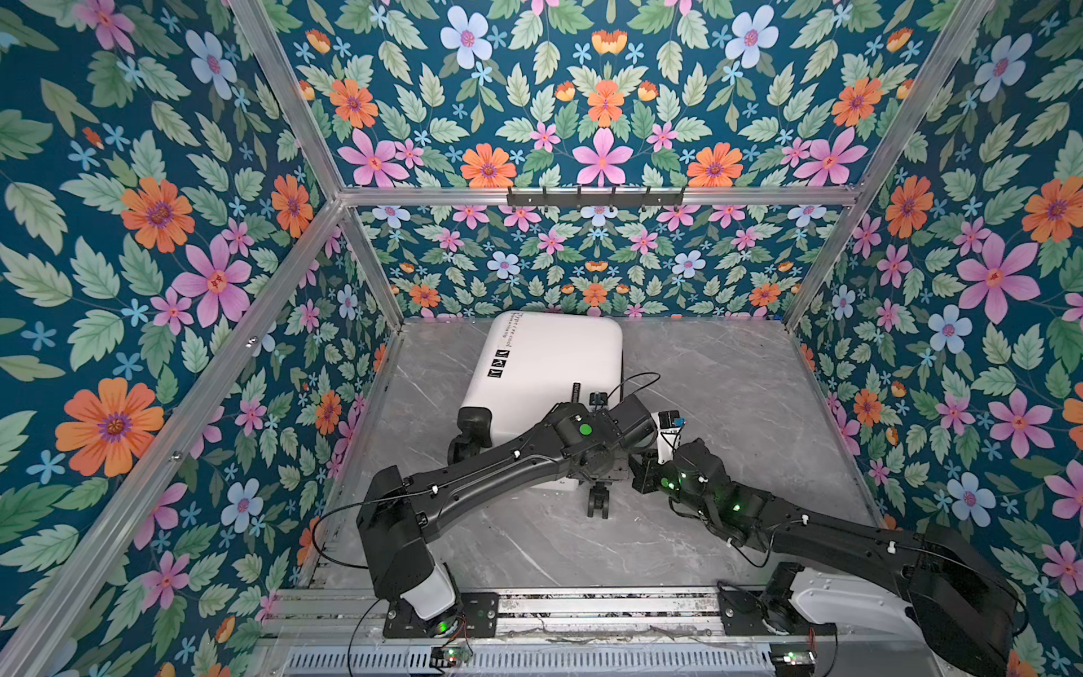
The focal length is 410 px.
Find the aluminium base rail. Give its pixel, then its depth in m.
(639, 616), 0.759 m
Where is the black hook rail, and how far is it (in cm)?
(545, 201), 93.5 cm
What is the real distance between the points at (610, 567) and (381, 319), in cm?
90.8
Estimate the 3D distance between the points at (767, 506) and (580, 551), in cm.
39.6
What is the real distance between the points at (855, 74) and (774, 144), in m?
0.163
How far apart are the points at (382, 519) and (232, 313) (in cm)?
48.7
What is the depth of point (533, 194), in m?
0.934
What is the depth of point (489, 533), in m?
0.849
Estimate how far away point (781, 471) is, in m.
0.931
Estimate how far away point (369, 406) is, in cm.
109.3
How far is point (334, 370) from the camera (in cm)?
96.5
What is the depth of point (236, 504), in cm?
69.8
